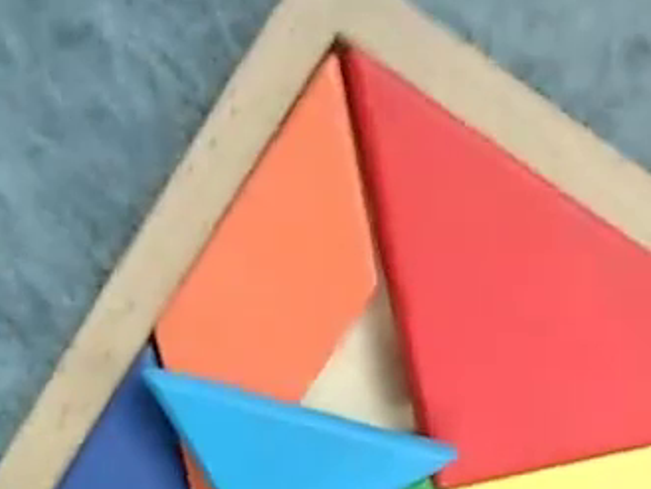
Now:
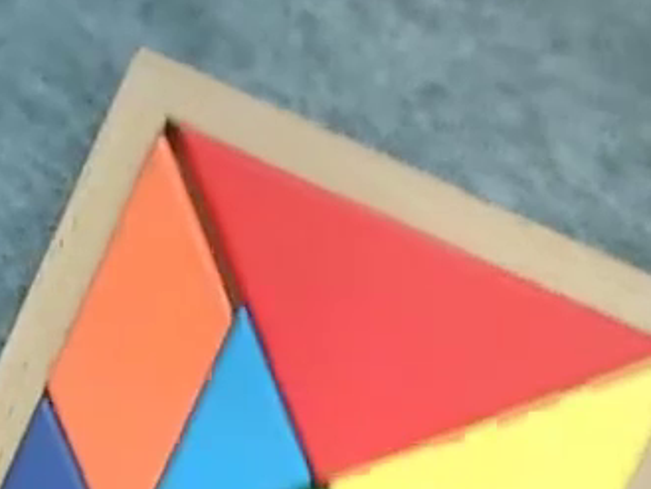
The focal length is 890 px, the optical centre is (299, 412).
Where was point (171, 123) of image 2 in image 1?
[340, 42]
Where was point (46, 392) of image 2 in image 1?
[151, 340]
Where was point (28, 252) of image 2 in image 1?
[143, 166]
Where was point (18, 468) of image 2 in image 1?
[105, 417]
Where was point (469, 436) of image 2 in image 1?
[616, 457]
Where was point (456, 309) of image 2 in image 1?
[629, 313]
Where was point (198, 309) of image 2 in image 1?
[336, 268]
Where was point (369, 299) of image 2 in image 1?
[533, 287]
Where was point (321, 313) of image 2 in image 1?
[476, 294]
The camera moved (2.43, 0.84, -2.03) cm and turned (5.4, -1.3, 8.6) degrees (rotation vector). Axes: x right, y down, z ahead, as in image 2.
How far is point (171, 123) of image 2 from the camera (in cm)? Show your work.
Same point in image 1: (340, 42)
Lens distortion: small
Corrected for the turn = (340, 42) rotated by (-5.4, 1.3, -8.6) degrees = (311, 133)
Shift in x = 311 − 171 = 140 px
Pixels from centre = 311 − 299 = 12 px
Depth = (focal length × move right − pixels from centre × move ahead) / shift = (890 × 2.43 − 12 × (-2.03)) / 140 = (2162.7 − (-24.36)) / 140 = 2187.06 / 140 = 15.6 cm
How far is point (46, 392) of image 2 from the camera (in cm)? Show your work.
Same point in image 1: (151, 340)
Lens distortion: small
Corrected for the turn = (151, 340) rotated by (-5.4, 1.3, -8.6) degrees = (169, 445)
Shift in x = 169 − 46 = 123 px
Pixels from centre = 169 − 299 = -130 px
Depth = (focal length × move right − pixels from centre × move ahead) / shift = (890 × 2.43 − (-130) × (-2.03)) / 123 = (2162.7 − 263.9) / 123 = 1898.8 / 123 = 15.4 cm
